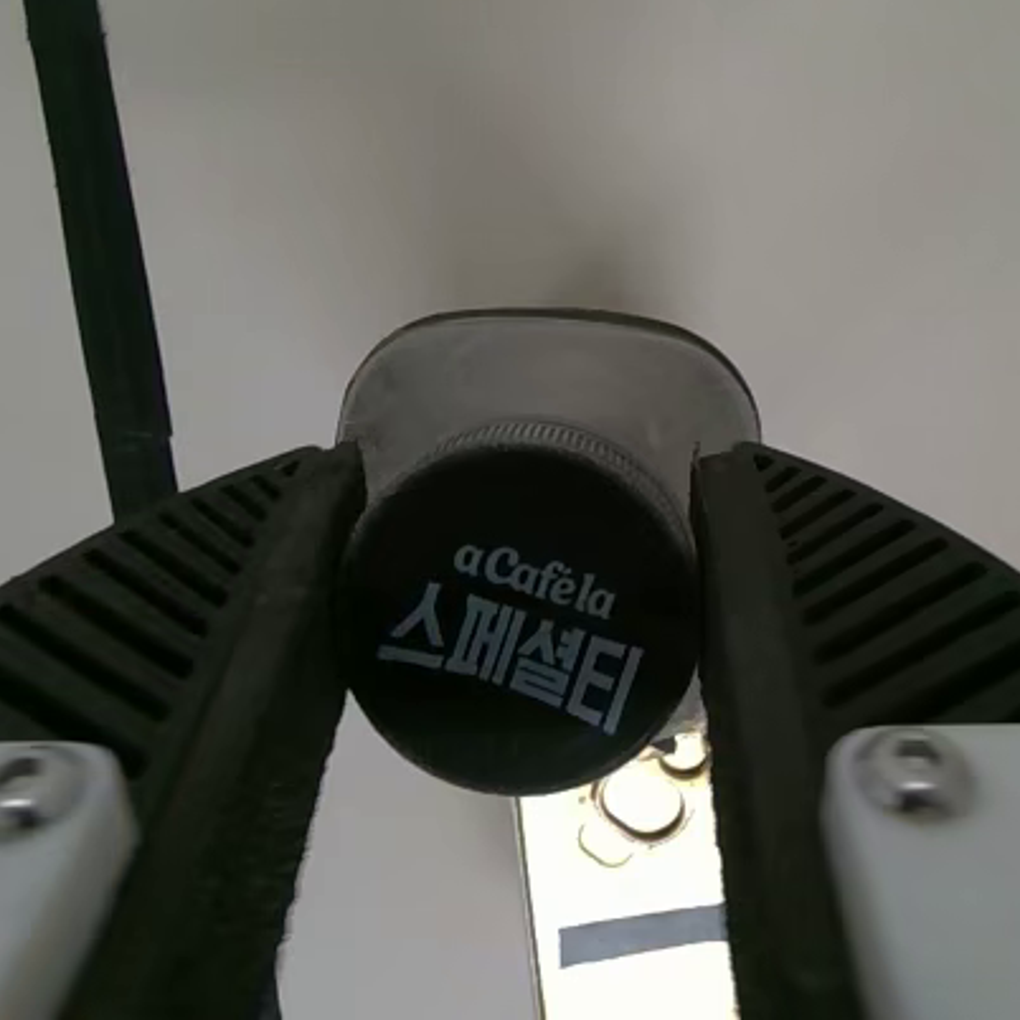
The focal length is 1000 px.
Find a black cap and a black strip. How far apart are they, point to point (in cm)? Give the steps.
Black cap: pixel (523, 620), depth ≈ 9.8 cm
Black strip: pixel (67, 67), depth ≈ 25.5 cm
Gap in the image plane ≈ 17.0 cm
Depth gap = 25.5 - 9.8 = 15.7 cm
Straight-line distance = √(gap in the image plane² + depth gap²) = √(17.0² + 15.7²) = 23.1 cm
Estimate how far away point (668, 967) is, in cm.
23.8
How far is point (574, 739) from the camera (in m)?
0.099
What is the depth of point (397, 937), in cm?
28.2
